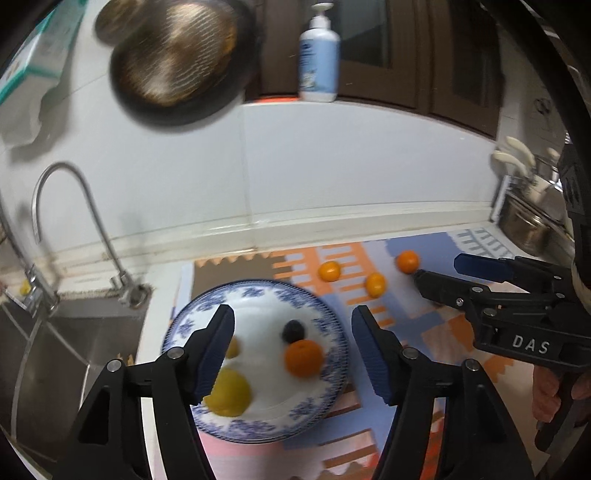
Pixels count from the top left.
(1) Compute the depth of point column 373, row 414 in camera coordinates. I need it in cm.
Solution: 17.4 centimeters
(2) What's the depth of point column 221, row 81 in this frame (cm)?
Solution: 21.6 centimeters
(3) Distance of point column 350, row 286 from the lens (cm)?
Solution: 32.5 centimeters
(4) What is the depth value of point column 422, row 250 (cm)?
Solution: 39.3 centimeters
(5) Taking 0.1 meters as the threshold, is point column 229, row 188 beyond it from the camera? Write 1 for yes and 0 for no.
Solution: 1
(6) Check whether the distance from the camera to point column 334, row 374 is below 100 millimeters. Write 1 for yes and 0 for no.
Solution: 0
